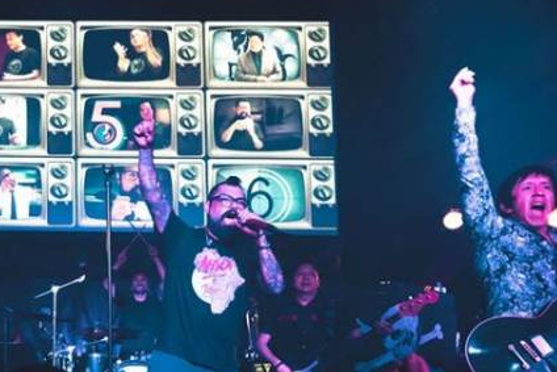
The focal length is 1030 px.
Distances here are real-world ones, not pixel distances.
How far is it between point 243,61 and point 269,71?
1.02ft

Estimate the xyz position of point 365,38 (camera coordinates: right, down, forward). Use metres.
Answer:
(1.10, -1.85, 13.06)

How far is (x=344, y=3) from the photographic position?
12.9 metres

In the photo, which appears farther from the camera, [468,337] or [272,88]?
[272,88]

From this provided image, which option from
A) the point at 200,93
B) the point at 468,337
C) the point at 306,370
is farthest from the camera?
the point at 200,93

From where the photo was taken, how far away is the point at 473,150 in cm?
613

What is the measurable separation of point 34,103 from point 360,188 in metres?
4.63

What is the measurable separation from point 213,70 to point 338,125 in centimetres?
244

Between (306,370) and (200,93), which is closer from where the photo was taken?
(306,370)

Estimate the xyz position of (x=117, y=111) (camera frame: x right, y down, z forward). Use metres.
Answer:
(-1.73, -0.81, 11.05)

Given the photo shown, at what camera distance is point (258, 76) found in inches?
440

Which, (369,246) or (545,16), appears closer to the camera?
(545,16)

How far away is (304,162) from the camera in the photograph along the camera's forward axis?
11.0m

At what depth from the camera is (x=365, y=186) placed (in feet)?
44.7

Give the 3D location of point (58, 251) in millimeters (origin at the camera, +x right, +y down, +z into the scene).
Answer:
(-2629, 785, 12233)

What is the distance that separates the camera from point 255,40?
36.8ft

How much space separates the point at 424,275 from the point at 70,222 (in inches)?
222

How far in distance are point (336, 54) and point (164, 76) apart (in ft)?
9.48

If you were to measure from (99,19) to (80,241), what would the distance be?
262cm

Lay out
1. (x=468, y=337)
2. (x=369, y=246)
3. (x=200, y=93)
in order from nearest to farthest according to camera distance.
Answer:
(x=468, y=337) < (x=200, y=93) < (x=369, y=246)

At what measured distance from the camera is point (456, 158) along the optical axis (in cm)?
620

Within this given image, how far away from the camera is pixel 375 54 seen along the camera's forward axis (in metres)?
13.0

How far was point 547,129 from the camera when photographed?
12110 millimetres
